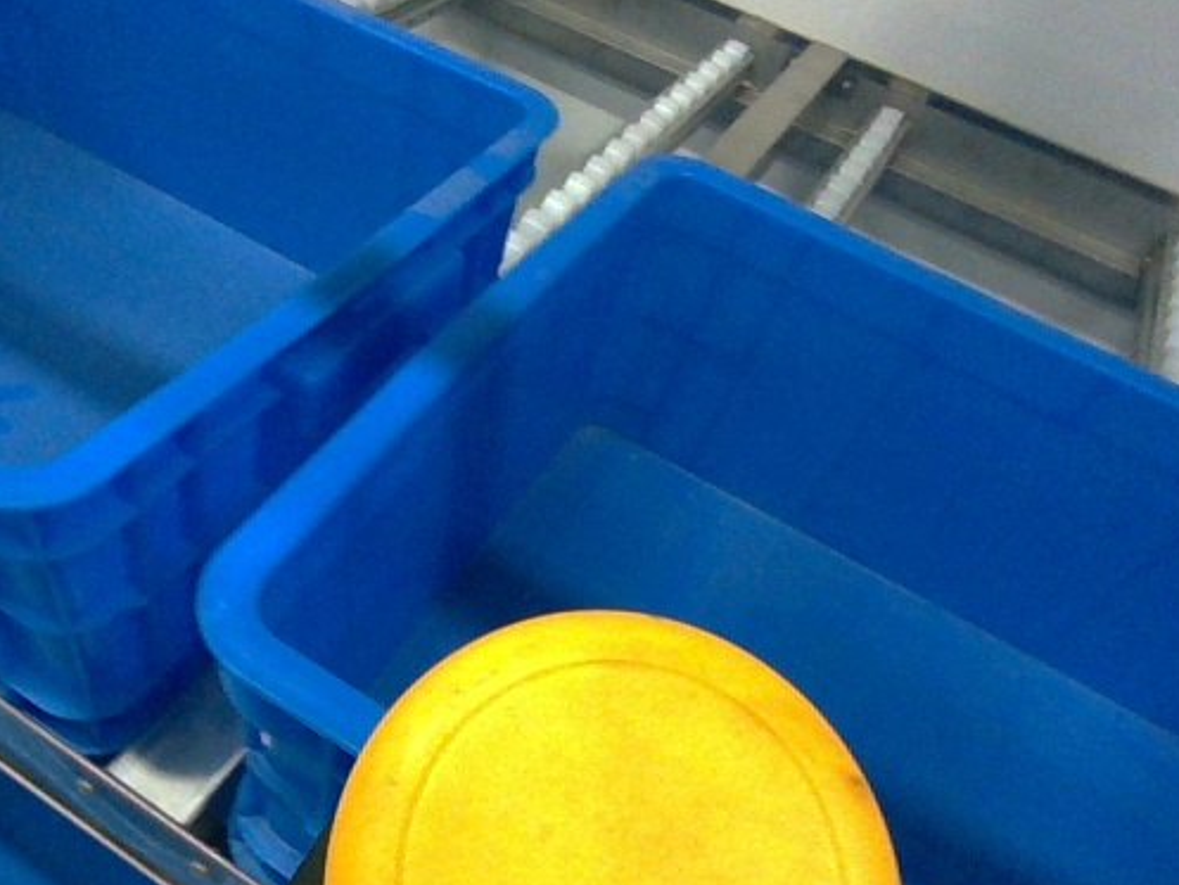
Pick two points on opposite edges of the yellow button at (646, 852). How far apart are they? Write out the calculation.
Physical size ≈ 4.1 cm
Edge pixels: (328, 852), (893, 852)
Size in the image = 893 − 328 = 565 px
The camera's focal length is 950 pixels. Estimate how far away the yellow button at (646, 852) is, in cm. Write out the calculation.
Distance = focal length × physical size ÷ size in the image = 950 × 4.1 ÷ 565 = 6.9 cm
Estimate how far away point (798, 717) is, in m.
0.072
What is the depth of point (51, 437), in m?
0.475
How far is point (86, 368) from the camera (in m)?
0.503
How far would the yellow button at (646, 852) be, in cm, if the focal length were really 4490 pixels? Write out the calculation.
Distance = focal length × physical size ÷ size in the image = 4490 × 4.1 ÷ 565 = 32.6 cm
